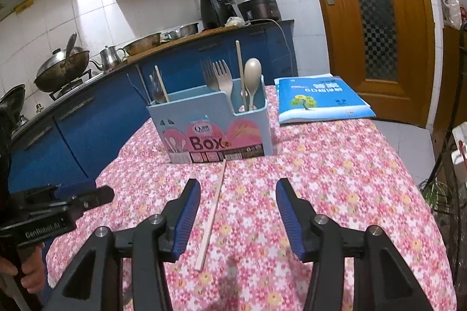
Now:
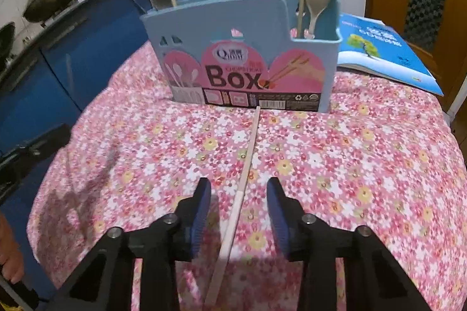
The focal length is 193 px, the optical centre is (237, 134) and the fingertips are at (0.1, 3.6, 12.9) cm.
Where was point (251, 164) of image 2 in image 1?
[220, 190]
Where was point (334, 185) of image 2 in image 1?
[272, 194]
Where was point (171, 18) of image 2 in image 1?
[166, 108]
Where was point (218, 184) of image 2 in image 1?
[201, 203]
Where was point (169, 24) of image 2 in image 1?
[165, 112]
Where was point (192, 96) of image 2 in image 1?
[183, 158]
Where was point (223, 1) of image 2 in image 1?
[193, 98]
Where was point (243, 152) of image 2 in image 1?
[215, 185]
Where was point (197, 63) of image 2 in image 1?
[184, 136]
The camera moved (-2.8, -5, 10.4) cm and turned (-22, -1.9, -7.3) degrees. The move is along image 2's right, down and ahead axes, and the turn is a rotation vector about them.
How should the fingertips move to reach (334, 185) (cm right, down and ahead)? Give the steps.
Same point in image 1: (272, 194)
Lens distortion: large, but it mostly cancels out here
With the camera's turn undone = (272, 194) rotated by (22, 1.9, 7.3) degrees = (274, 123)
Disparity in y = 123 - 185 = -62 px
Pixels from centre = 123 - 134 = -11 px
Depth = (focal length * move down - pixels from centre * move ahead) / disparity = (193 * (-5) - (-11) * 10.4) / (-62) = (-965 - (-114.4)) / (-62) = -850.6 / (-62) = 13.7 cm
Right of the camera: about 7.9 cm
Down from the camera: about 4.1 cm
From the fingertips = (right, down, depth) - fingertips = (7.9, 4.1, 13.7) - (0.1, 3.6, 12.9) = (7.8, 0.5, 0.8) cm
Between the fingers? no
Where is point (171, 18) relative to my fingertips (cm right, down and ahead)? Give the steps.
Same point in image 1: (166, 108)
Lens distortion: too large to triangulate
Depth by eye: about 14.0 cm
Right of the camera: about -5.7 cm
Down from the camera: about -10.2 cm
From the fingertips = (right, down, depth) - fingertips = (-5.7, -10.2, 14.0) - (0.1, 3.6, 12.9) = (-5.8, -13.8, 1.1) cm
Between the fingers? no
